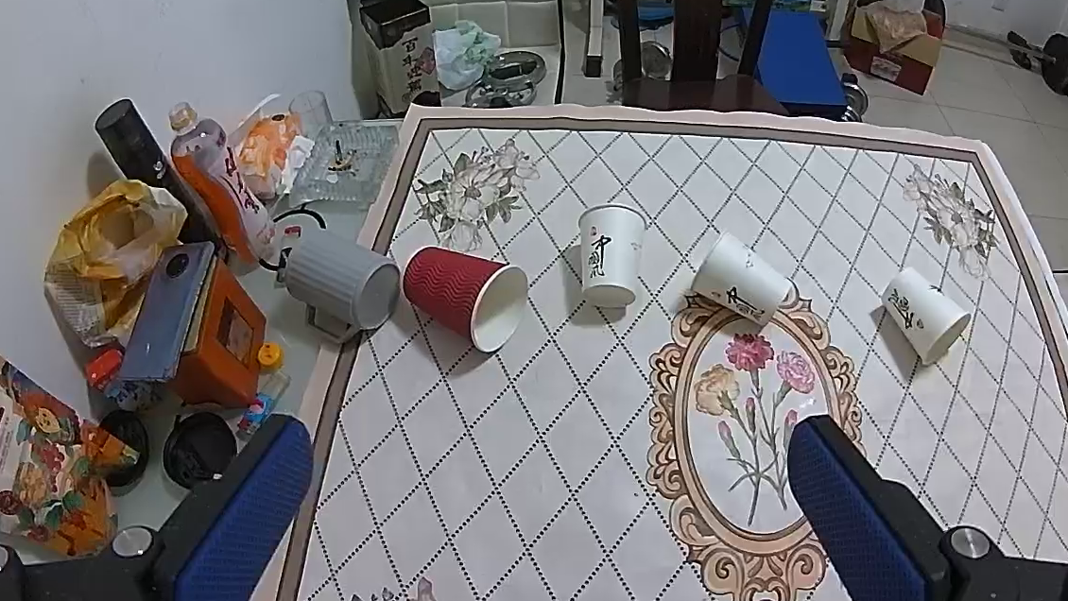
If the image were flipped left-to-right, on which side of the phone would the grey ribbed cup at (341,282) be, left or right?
left
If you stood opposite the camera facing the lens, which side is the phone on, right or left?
right
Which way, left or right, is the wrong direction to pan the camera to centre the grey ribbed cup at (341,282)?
right
